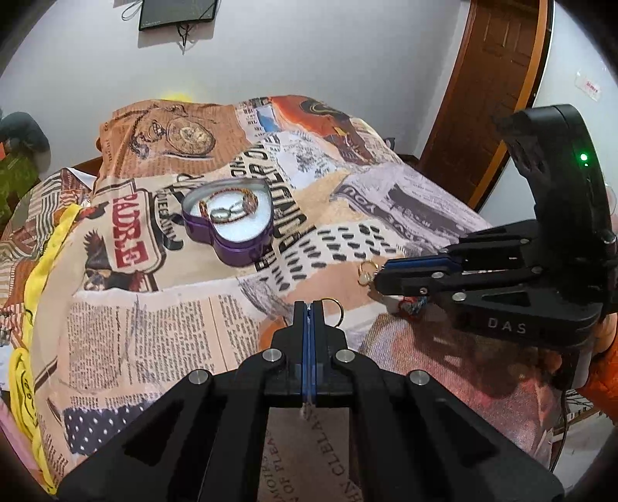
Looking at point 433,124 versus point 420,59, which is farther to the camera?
point 433,124

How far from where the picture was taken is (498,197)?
0.937 m

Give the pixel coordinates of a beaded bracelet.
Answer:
(247, 199)

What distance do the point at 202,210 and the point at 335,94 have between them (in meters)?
1.527

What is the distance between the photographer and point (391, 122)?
67.04 inches

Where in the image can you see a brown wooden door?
[491, 89]

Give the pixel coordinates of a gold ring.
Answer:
(333, 309)

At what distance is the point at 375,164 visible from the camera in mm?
486

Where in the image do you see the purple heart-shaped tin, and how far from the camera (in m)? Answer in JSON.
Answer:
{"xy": [232, 224], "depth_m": 0.221}

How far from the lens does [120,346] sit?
0.129 m

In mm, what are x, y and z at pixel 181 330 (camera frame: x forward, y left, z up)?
(157, 99, -63)

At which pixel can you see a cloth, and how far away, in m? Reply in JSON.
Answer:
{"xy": [162, 317], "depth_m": 0.161}

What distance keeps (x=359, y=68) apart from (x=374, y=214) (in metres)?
1.569

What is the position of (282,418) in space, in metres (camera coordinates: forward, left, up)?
(0.099, 0.014, -0.087)

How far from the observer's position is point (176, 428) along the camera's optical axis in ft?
0.137

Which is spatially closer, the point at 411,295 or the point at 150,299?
the point at 411,295

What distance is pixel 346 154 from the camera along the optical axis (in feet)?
1.599

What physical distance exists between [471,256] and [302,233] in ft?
0.484

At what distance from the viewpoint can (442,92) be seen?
5.014ft

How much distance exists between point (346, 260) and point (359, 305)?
0.043 metres

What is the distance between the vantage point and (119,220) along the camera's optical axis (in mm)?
208

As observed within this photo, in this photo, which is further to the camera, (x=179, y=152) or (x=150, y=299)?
(x=179, y=152)
